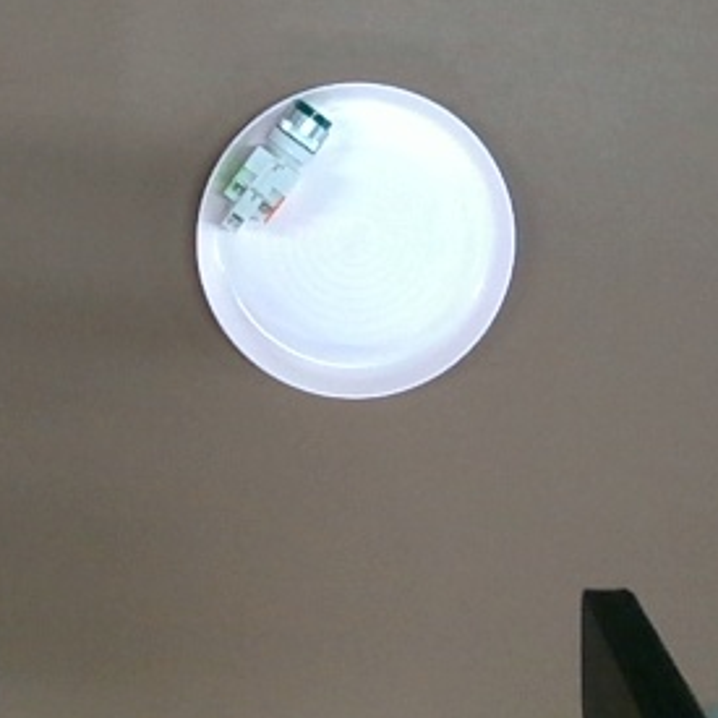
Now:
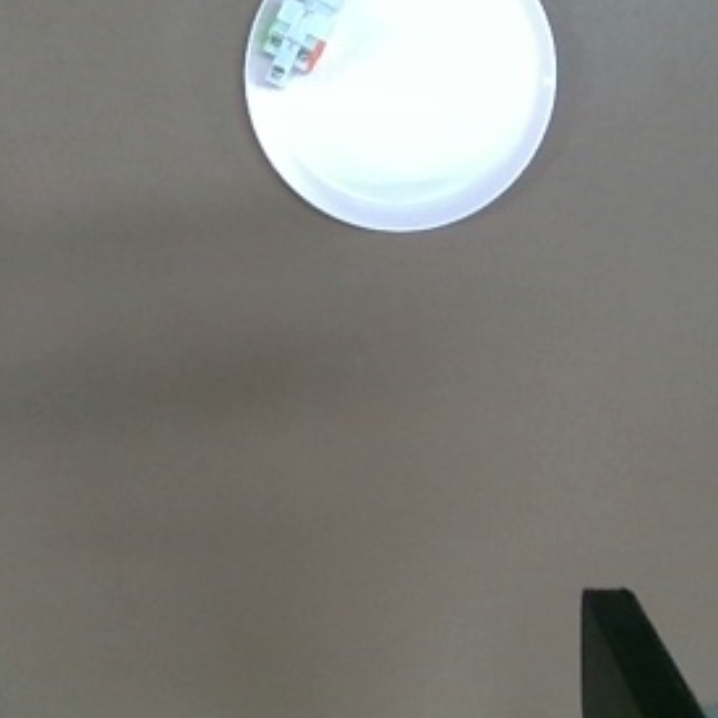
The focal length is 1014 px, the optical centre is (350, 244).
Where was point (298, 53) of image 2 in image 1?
[260, 205]
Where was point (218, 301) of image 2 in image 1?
[127, 434]
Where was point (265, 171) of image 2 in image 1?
[203, 314]
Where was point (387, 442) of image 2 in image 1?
[278, 602]
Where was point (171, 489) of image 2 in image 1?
[42, 619]
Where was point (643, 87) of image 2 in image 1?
[594, 291]
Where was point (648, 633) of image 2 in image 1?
on the gripper
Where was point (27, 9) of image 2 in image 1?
out of view
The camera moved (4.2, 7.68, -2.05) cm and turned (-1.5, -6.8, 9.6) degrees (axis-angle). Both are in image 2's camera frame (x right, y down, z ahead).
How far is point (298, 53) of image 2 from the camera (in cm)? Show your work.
Match in image 1: (260, 205)
Lens distortion: small
Without the rotation = (260, 205) rotated by (1.5, 6.8, -9.6) degrees = (373, 184)
Shift in y = 184 - 53 = 131 px
Pixels from centre = 184 - 244 = -60 px
Depth = (focal length · move down - pixels from centre · move ahead) / shift = (1014 · 7.68 - (-60) · (-2.05)) / 131 = (7787.52 - 123) / 131 = 7664.52 / 131 = 58.5 cm
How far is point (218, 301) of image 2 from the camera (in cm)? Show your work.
Match in image 1: (127, 434)
Lens distortion: small
Without the rotation = (127, 434) rotated by (1.5, 6.8, -9.6) degrees = (282, 428)
Shift in y = 428 - 301 = 127 px
Pixels from centre = 428 - 244 = 184 px
Depth = (focal length · move down - pixels from centre · move ahead) / shift = (1014 · 7.68 - 184 · (-2.05)) / 127 = (7787.52 - (-377.2)) / 127 = 8164.72 / 127 = 64.3 cm
